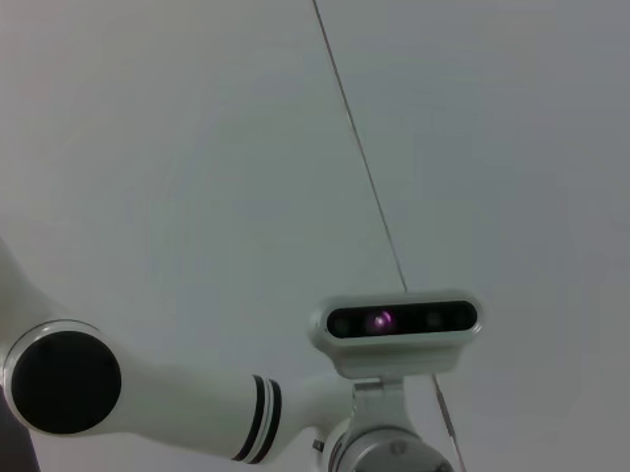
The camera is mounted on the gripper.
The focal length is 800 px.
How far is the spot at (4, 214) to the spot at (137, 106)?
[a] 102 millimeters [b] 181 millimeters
b
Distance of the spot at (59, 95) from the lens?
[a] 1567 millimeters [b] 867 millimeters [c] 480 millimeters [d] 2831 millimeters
b
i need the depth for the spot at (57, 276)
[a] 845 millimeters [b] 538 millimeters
a
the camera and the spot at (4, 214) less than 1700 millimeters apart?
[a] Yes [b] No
a
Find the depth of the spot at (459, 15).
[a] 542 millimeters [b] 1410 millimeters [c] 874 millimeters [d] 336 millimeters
c
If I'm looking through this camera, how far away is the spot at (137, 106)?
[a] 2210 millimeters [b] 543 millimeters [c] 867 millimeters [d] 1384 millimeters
c
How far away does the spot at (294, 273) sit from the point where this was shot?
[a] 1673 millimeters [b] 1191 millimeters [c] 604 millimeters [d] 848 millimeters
d
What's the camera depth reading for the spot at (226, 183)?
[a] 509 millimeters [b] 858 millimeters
b
